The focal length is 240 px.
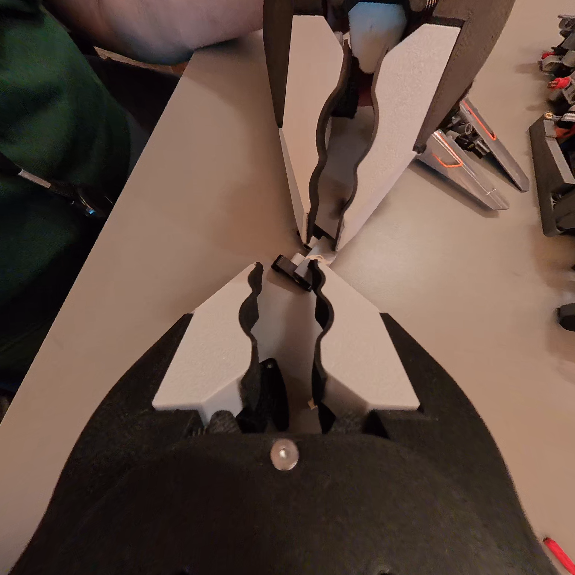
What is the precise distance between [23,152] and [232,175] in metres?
0.13

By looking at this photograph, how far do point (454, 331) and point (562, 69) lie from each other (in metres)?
0.25

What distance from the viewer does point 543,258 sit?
0.17 m

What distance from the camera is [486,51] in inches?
3.55

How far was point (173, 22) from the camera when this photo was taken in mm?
211

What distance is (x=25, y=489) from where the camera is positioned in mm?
135

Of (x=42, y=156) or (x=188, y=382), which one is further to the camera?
(x=42, y=156)

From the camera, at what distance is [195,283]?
16.8cm

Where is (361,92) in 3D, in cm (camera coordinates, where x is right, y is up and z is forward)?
(4.5, 11.8, 14.6)

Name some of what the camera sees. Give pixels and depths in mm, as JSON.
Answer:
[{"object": "red pin", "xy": [557, 553], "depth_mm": 120}]

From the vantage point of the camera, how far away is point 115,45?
0.793 feet

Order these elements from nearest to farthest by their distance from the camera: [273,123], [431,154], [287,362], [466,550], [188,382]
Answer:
1. [466,550]
2. [188,382]
3. [287,362]
4. [431,154]
5. [273,123]

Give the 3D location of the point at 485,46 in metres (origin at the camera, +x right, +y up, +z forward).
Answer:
(0.073, 0.090, 0.090)

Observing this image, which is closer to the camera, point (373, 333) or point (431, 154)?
point (373, 333)

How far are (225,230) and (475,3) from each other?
15.7 centimetres

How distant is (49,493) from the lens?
0.14m

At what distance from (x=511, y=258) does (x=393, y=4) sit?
0.538 feet

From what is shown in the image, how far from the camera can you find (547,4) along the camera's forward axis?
0.24m
